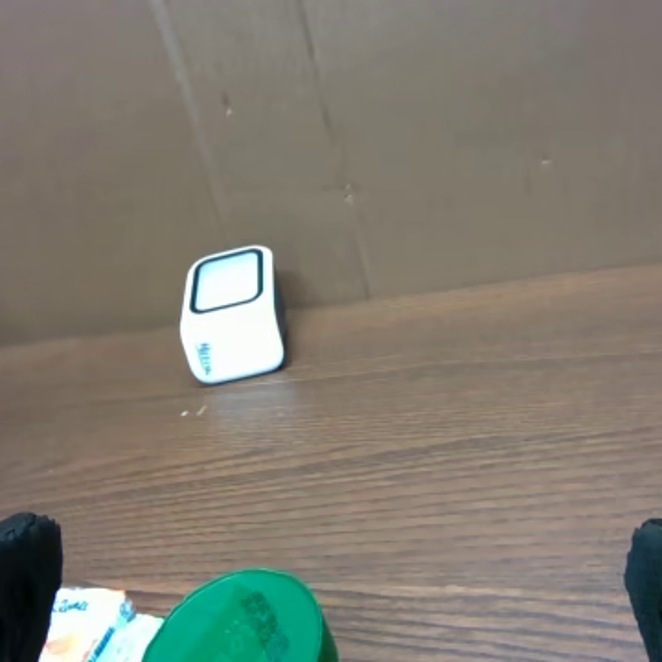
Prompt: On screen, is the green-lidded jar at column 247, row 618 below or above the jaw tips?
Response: below

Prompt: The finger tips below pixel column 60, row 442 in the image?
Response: yes

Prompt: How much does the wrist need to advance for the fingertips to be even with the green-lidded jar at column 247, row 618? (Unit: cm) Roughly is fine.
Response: 7

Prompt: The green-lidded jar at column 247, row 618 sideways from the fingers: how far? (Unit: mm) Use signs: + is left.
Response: +34

